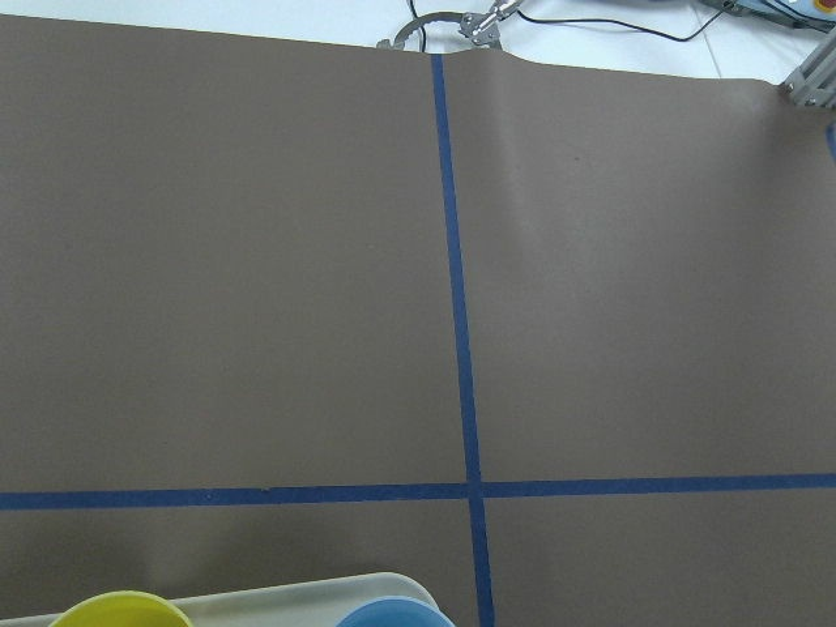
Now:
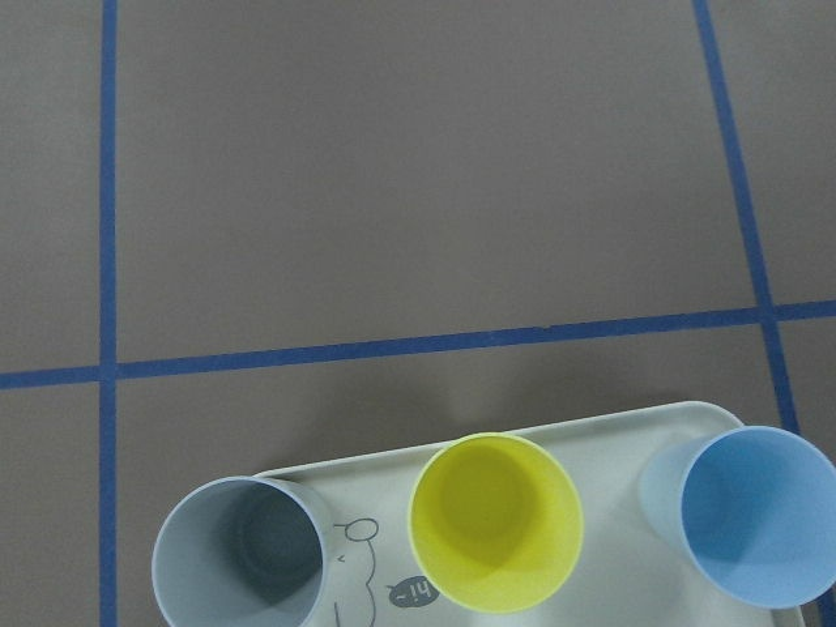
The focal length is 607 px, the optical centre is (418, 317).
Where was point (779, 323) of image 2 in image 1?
[485, 499]
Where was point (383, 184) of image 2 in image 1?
[133, 337]
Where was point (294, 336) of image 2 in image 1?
[0, 479]
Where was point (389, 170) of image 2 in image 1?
[143, 325]
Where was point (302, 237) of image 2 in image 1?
[37, 379]
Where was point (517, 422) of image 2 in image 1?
[215, 587]
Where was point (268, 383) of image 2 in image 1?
out of view
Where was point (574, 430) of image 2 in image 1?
[271, 598]
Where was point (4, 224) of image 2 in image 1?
out of view
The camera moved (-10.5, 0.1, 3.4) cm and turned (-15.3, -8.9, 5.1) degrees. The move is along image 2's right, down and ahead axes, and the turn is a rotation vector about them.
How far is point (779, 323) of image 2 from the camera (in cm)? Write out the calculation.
Match in image 1: (485, 499)
Lens distortion: small
Corrected for the turn = (485, 499) rotated by (15.3, 8.9, -5.1) degrees = (587, 324)
Disparity in x = 587 - 779 = -192 px
Pixels from centre = 587 - 418 = 169 px
Depth = (focal length * move right - pixels from centre * move ahead) / disparity = (607 * (-10.5) - 169 * 3.4) / (-192) = (-6373.5 - 574.6) / (-192) = -6948.1 / (-192) = 36.2 cm
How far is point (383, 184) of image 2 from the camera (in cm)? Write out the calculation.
Match in image 1: (133, 337)
Lens distortion: small
Corrected for the turn = (133, 337) rotated by (15.3, 8.9, -5.1) degrees = (232, 196)
Disparity in x = 232 - 383 = -151 px
Pixels from centre = 232 - 418 = -186 px
Depth = (focal length * move right - pixels from centre * move ahead) / disparity = (607 * (-10.5) - (-186) * 3.4) / (-151) = (-6373.5 - (-632.4)) / (-151) = -5741.1 / (-151) = 38.0 cm
